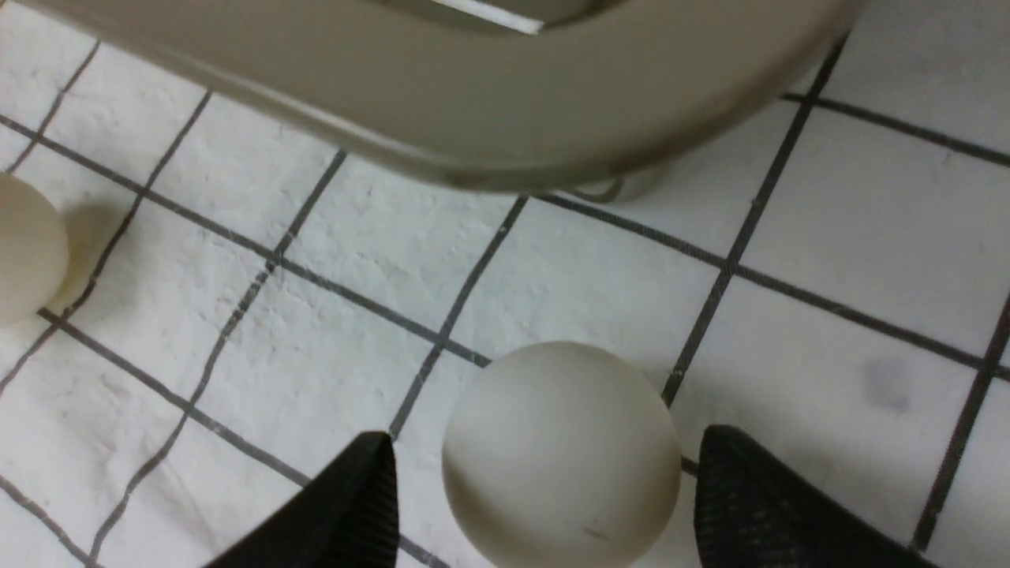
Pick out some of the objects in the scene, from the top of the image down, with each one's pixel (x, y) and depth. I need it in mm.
1. white ball: [35, 252]; 168 mm
2. white ball: [559, 454]; 107 mm

